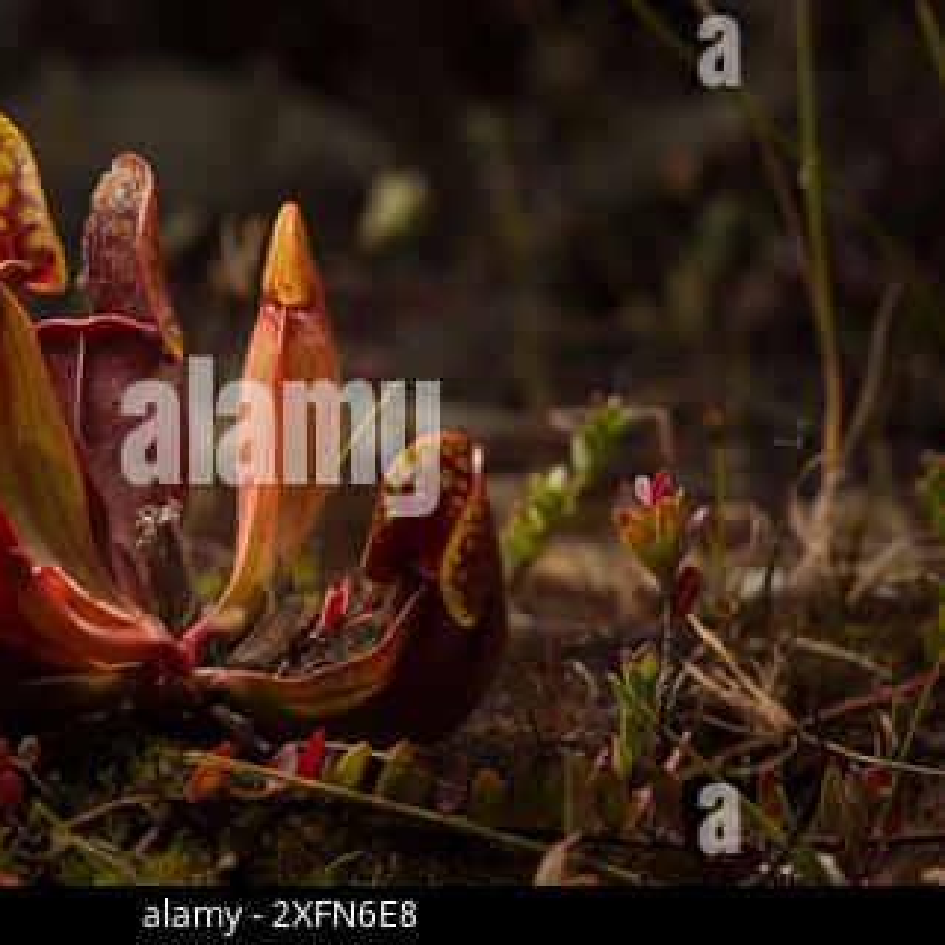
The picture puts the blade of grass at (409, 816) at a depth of 48.8 centimeters.
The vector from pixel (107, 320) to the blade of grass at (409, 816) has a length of 10.5 centimeters.
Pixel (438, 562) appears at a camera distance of 49.7 centimeters.
